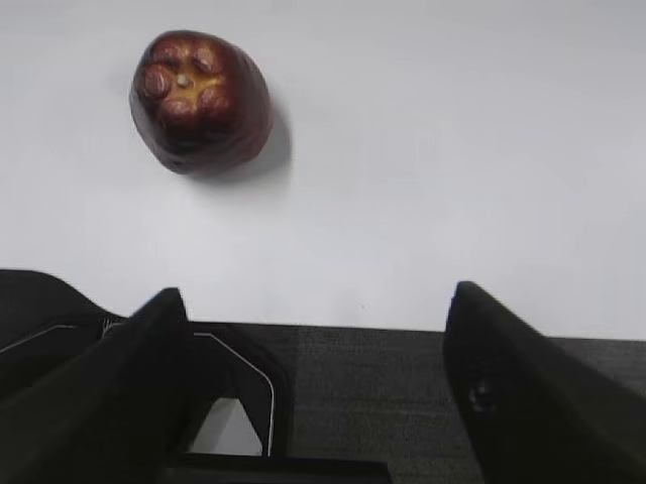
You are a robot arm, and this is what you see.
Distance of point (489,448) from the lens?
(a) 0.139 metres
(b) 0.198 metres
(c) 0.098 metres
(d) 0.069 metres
c
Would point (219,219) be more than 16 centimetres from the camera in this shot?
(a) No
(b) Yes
b
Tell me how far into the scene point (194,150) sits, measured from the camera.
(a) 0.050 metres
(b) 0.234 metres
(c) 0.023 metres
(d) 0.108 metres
b
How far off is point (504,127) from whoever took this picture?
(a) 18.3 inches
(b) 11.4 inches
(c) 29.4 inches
b
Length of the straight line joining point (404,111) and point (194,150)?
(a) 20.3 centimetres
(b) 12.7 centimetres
b
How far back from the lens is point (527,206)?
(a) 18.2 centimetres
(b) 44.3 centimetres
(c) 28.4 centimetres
c
